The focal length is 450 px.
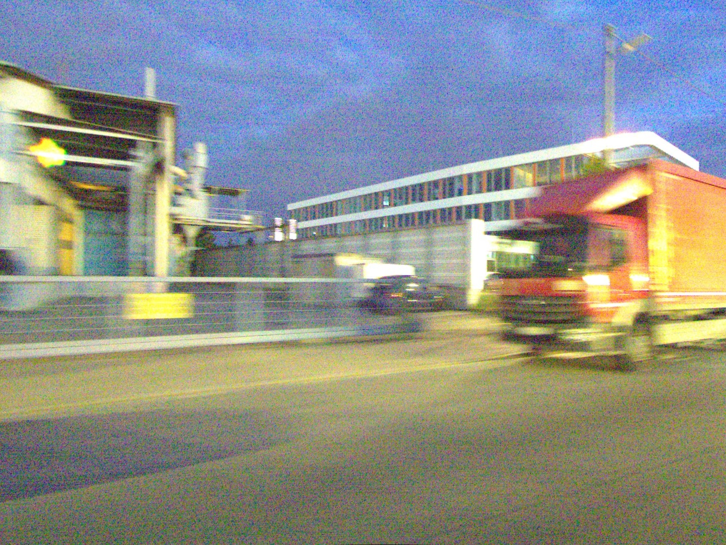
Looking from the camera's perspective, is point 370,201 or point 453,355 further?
point 370,201

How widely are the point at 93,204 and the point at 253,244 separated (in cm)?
1200

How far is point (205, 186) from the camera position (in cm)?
3506

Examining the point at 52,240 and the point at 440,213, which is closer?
the point at 52,240

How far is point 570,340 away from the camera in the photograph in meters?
7.09

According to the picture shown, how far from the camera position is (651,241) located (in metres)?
7.59

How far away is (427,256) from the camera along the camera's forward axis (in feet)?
74.0

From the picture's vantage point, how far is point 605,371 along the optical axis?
24.3 ft

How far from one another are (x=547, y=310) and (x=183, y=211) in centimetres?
2877

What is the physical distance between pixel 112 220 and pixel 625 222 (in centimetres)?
3064

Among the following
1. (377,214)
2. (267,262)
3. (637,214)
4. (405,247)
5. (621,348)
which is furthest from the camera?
(377,214)

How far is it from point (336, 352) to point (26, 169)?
52.9ft

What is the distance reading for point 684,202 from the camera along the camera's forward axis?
8108mm

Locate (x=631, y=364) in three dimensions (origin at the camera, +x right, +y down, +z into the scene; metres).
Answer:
(4.55, 1.50, 7.32)

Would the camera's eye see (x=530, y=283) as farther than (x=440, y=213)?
No

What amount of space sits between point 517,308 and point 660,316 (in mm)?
3251

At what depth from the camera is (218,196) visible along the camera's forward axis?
36185mm

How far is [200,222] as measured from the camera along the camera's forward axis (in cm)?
3326

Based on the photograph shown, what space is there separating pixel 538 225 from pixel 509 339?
6.87ft

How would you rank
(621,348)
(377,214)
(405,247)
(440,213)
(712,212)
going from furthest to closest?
(377,214) > (440,213) > (405,247) > (712,212) > (621,348)

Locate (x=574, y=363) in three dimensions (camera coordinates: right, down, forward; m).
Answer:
(4.05, 1.66, 8.32)

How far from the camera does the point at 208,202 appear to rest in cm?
3356

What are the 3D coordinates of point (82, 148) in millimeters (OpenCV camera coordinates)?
(-13478, -5740, 22400)
